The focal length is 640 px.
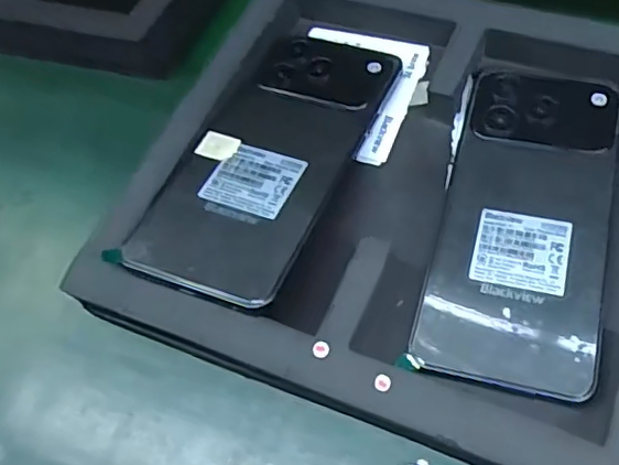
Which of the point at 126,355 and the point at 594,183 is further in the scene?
the point at 126,355

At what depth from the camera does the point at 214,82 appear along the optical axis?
1.119 feet

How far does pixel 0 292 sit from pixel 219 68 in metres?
0.161

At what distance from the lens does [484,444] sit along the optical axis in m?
0.234

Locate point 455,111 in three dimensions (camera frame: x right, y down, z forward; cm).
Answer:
(7.5, -6.1, 31.7)

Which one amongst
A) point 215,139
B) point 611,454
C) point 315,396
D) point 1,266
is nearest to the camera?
point 611,454

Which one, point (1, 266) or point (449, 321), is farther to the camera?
point (1, 266)

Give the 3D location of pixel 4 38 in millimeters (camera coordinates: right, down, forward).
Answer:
(-158, -103, 356)

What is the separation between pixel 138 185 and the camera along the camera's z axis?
32.2 cm

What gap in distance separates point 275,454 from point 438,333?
0.280ft

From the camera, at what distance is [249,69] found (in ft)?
1.145

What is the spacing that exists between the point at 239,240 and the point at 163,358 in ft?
0.241

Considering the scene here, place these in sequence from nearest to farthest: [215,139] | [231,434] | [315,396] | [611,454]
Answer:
[611,454]
[315,396]
[231,434]
[215,139]

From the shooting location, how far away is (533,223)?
278mm

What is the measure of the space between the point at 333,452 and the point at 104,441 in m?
0.101

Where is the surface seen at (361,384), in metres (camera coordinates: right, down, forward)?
(0.021, 0.059, 0.252)

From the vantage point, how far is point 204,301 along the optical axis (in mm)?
279

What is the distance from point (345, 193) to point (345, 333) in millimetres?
72

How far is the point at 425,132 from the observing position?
32.4 cm

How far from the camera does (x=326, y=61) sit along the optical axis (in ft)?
1.123

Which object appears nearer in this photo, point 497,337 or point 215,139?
point 497,337

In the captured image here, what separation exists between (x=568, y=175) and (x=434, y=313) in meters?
0.092

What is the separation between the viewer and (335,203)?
29.9cm
